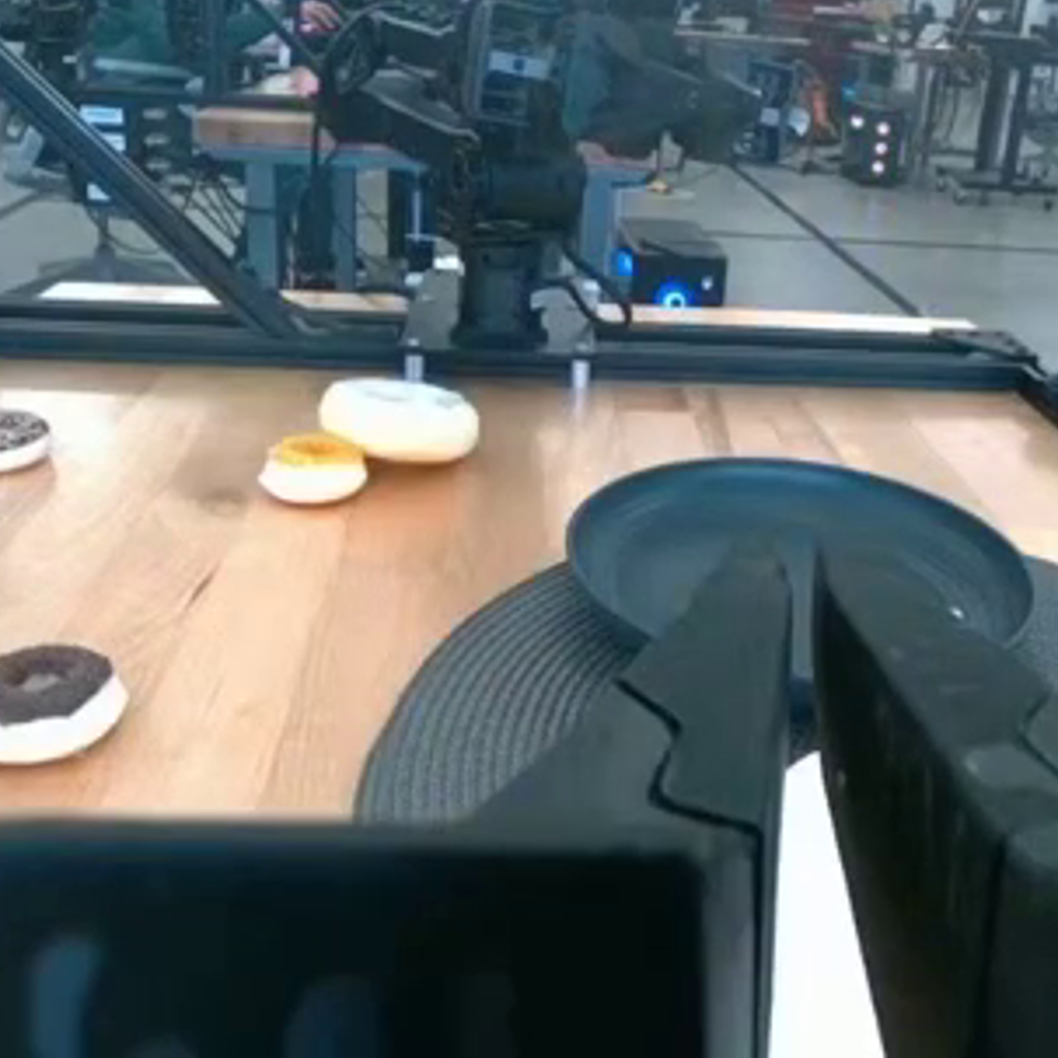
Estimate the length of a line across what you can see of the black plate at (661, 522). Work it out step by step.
Real span ≈ 18.8 cm
Edge pixels: (570, 554), (1014, 550)
Span in the image = √((1014 - 570)² + (554 - 550)²) = 444 px
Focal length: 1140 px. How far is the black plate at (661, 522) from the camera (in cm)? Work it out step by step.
Distance = focal length × real span / span in the image = 1140 × 18.8 / 444 = 48.3 cm
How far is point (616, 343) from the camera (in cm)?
77.9
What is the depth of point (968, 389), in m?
0.781
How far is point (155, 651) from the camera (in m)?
0.418
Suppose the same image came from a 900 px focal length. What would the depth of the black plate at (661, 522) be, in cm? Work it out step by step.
Distance = focal length × real span / span in the image = 900 × 18.8 / 444 = 38.1 cm
